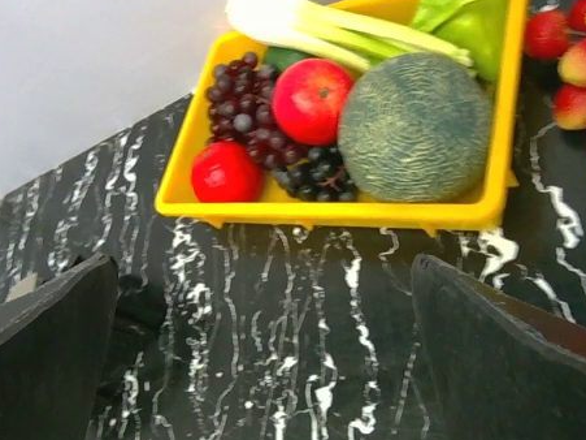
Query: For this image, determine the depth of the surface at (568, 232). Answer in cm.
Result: approximately 38.4 centimetres
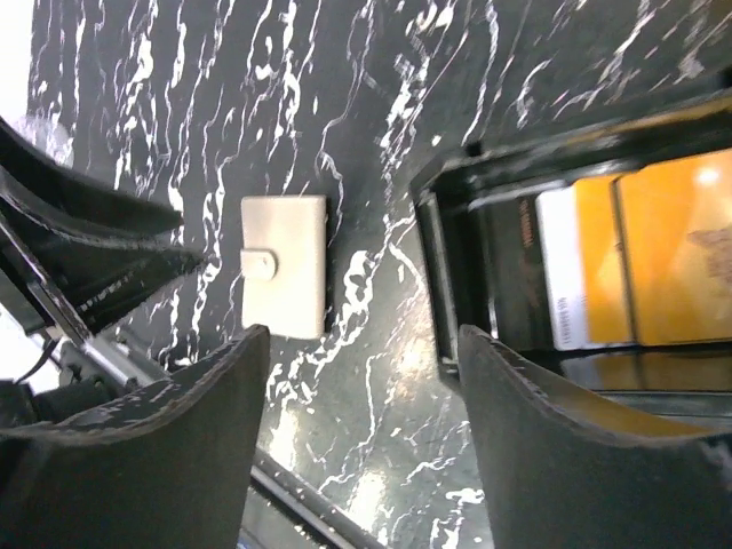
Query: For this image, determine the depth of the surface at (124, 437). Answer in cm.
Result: approximately 6.1 centimetres
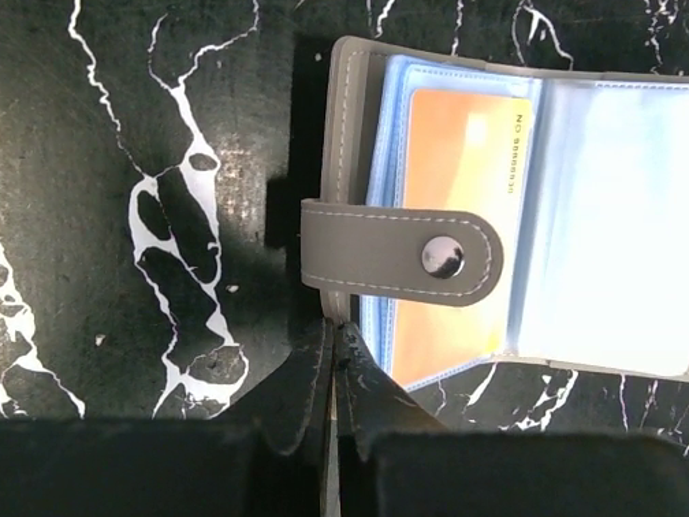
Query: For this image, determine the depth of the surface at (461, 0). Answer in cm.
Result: approximately 16.2 centimetres
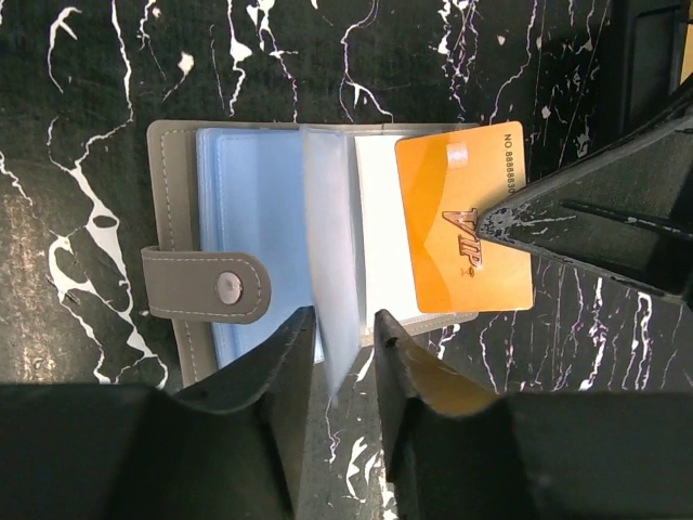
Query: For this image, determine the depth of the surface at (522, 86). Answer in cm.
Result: approximately 22.5 centimetres
